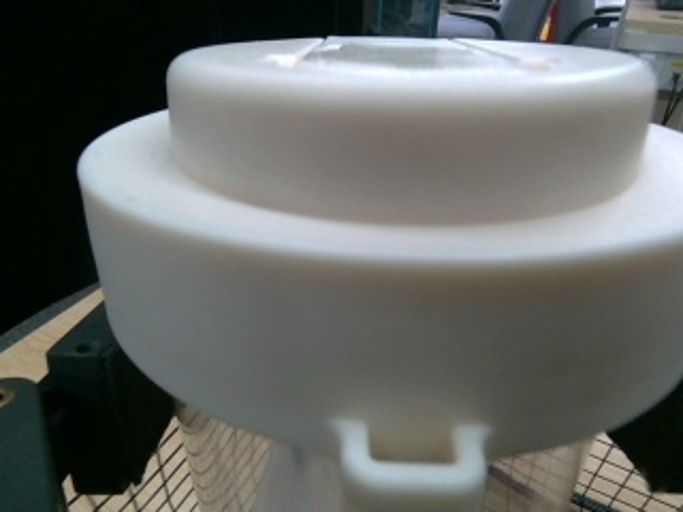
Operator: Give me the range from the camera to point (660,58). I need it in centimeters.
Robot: 114.9 centimeters.
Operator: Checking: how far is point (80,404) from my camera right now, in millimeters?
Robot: 70 millimeters.
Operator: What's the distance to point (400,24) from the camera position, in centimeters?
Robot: 153.9 centimeters.
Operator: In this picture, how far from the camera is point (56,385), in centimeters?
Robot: 6.9 centimeters.
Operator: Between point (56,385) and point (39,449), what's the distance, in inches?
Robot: 0.7 inches.
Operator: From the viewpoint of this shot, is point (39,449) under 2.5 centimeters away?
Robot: No.
